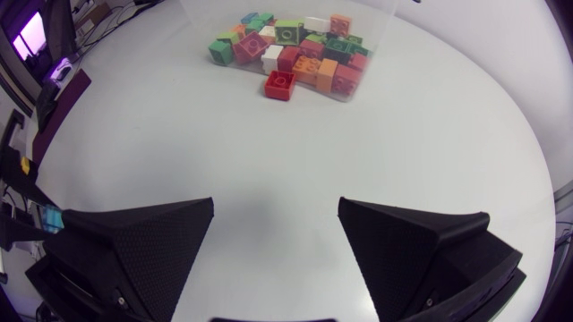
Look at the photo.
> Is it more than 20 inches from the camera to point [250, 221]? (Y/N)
N
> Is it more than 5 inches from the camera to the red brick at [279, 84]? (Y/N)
Y
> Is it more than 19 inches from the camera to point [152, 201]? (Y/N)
N
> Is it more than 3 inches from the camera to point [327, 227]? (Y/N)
Y
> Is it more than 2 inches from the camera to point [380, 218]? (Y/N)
Y
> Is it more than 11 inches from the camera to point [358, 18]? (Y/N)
N
